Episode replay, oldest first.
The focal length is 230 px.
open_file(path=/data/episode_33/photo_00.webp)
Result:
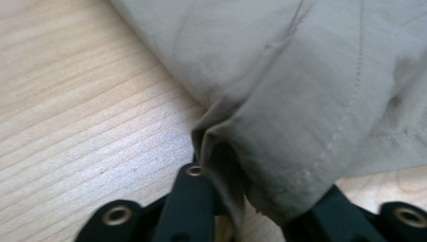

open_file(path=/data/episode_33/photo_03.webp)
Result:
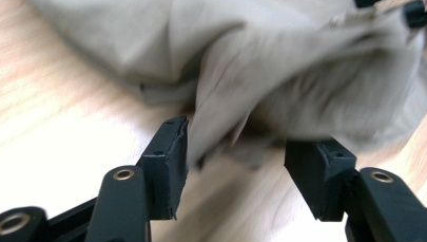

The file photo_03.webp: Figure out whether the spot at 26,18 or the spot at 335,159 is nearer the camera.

spot at 335,159

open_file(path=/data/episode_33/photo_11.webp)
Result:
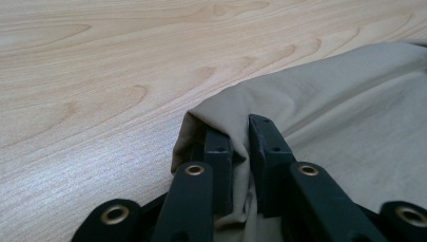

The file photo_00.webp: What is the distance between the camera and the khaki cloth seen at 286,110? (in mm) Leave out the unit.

71

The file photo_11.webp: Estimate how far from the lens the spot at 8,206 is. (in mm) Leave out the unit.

102

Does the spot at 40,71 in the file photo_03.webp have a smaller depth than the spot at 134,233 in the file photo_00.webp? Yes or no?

No.

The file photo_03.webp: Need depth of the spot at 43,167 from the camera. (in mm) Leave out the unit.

116

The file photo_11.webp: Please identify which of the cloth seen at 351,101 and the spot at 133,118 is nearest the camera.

spot at 133,118

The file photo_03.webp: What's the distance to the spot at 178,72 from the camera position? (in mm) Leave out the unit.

117

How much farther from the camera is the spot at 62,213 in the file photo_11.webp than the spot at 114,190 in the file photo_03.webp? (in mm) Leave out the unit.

46

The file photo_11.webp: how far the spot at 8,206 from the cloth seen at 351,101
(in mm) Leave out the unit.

211

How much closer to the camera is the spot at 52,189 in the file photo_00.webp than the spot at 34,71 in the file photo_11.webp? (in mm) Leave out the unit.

31

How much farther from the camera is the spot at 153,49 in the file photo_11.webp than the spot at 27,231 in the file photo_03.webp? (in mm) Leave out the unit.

117

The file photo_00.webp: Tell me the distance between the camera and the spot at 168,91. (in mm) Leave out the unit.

133

